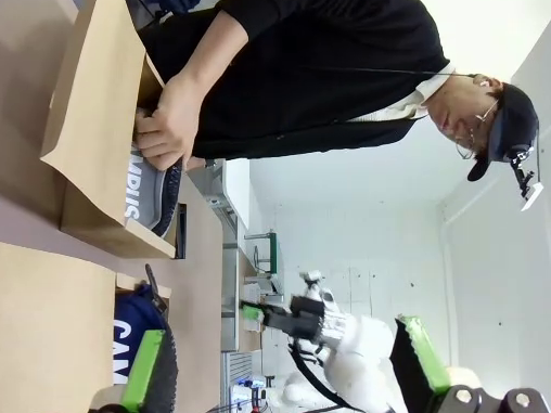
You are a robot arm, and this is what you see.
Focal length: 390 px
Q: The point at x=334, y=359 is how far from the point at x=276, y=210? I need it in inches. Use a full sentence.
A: The point at x=334, y=359 lies at a distance from the point at x=276, y=210 of about 143.5 inches.
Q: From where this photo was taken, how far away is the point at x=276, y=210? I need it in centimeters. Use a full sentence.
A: In this image, the depth of the point at x=276, y=210 is roughly 443.2 centimeters.
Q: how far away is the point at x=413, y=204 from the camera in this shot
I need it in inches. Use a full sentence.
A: Looking through the camera, the point at x=413, y=204 is about 163.6 inches away.
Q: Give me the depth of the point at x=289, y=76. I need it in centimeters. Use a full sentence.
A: The camera sees the point at x=289, y=76 at a depth of 70.2 centimeters.
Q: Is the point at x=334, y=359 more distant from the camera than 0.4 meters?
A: Yes
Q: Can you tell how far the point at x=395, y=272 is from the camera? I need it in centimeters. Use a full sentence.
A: From the lens, the point at x=395, y=272 is about 391.4 centimeters away.
